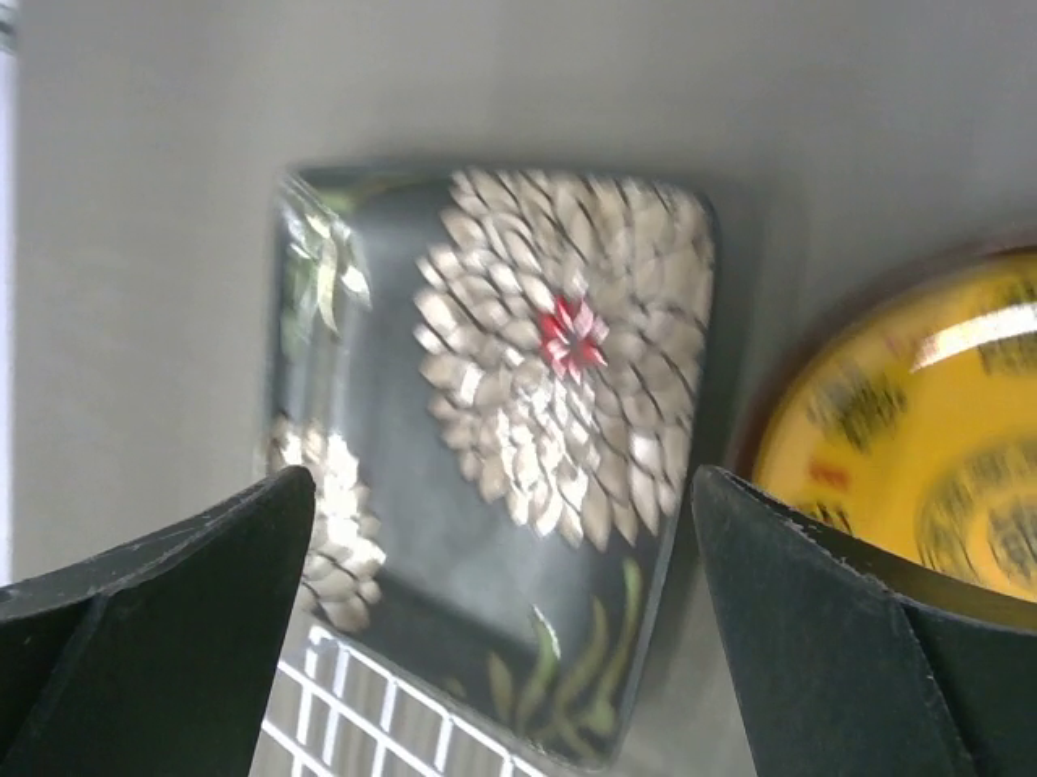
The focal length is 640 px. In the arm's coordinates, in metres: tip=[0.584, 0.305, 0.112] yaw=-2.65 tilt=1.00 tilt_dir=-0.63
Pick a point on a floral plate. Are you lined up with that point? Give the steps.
Floral plate: at (535, 390)
Going straight down, the gripper lands at: (624, 454)
Gap right in the picture ≈ -0.037 m
Gap up in the picture ≈ 0.021 m
Picture right, in the arm's axes = (cos(yaw), sin(yaw)) = (cos(-2.65), sin(-2.65)) = (-0.882, -0.472)
Picture up, in the arm's axes = (-sin(yaw), cos(yaw)) = (0.472, -0.882)
Move = gap right × picture right + gap up × picture up = -0.037 × (-0.882, -0.472) + 0.021 × (0.472, -0.882) = (0.043, -0.001) m
New position = tip + move = (0.584, 0.305) + (0.043, -0.001) = (0.627, 0.304) m
Length of the move = √(0.043² + (-0.001)²) = 0.043 m
Lined up (within 0.02 m)? 0.043 ≥ 0.02, so no
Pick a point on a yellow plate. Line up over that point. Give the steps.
Yellow plate: at (924, 470)
Going straight down, the gripper lands at: (624, 454)
Gap right in the picture ≈ 0.084 m
Gap up in the picture ≈ 0.000 m
Picture right, in the arm's axes = (cos(yaw), sin(yaw)) = (cos(-2.65), sin(-2.65)) = (-0.882, -0.472)
Picture up, in the arm's axes = (-sin(yaw), cos(yaw)) = (0.472, -0.882)
Move = gap right × picture right + gap up × picture up = 0.084 × (-0.882, -0.472) + 0.000 × (0.472, -0.882) = (-0.074, -0.040) m
New position = tip + move = (0.584, 0.305) + (-0.074, -0.040) = (0.510, 0.265) m
Length of the move = √((-0.074)² + (-0.040)²) = 0.084 m
Lined up before moving (within 0.02 m)? 0.084 ≥ 0.02, so no
